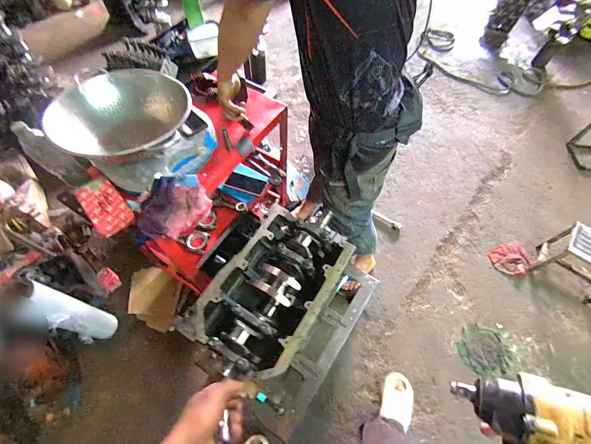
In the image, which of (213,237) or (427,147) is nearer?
(213,237)

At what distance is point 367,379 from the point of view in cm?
125.2

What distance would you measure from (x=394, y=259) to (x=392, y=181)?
50.9 centimetres

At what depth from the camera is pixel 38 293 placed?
0.908 m

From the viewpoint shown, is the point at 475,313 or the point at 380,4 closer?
the point at 380,4

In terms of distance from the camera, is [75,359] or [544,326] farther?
[544,326]

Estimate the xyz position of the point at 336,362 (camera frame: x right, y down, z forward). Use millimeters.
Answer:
(184, 626, 1282)

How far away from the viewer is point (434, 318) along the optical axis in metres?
1.388

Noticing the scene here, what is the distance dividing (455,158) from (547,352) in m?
1.161

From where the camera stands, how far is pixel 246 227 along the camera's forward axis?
1193 mm

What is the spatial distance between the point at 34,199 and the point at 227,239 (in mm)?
1116

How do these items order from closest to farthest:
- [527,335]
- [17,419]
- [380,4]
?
[380,4] < [17,419] < [527,335]

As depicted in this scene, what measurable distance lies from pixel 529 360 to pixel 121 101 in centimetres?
191.4

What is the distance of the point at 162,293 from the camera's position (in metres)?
1.422

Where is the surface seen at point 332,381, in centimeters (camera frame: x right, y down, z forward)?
(16.1, 69.0, 124.6)

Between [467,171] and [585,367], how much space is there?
3.761 ft

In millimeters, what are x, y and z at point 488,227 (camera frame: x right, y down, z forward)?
(1112, 30, 1656)

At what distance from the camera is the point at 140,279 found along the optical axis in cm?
141.3

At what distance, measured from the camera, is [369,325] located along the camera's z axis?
1365 mm

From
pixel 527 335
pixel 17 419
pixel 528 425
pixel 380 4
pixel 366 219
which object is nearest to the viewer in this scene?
pixel 528 425

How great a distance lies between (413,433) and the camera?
3.769ft

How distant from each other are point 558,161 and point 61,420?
3.017m

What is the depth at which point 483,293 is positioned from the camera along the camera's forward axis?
145.2 cm
